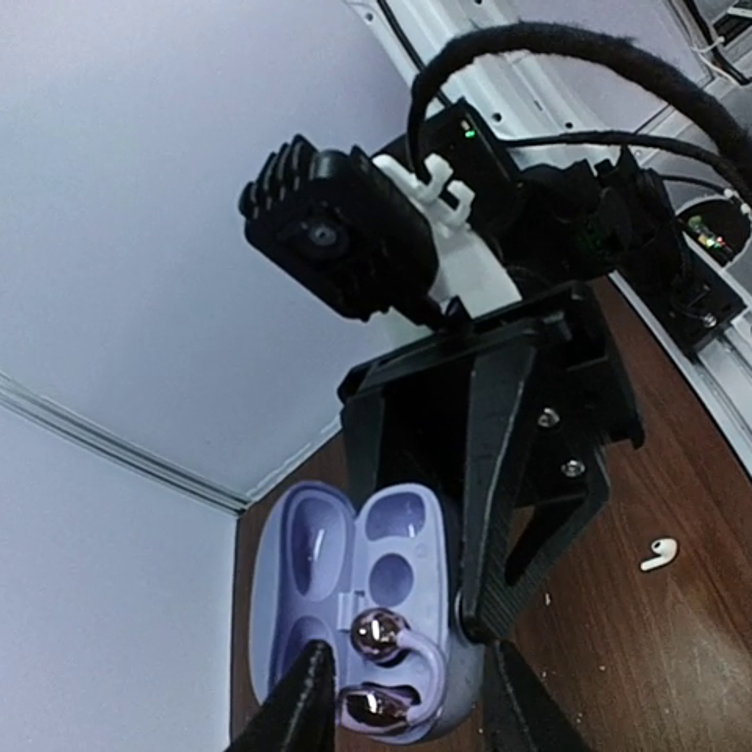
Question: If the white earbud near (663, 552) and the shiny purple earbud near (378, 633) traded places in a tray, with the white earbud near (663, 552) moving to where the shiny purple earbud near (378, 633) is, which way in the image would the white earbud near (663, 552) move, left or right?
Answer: left

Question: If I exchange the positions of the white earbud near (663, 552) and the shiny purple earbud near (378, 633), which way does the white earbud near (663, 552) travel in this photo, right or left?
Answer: left

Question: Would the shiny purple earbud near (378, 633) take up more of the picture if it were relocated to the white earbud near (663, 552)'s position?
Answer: no

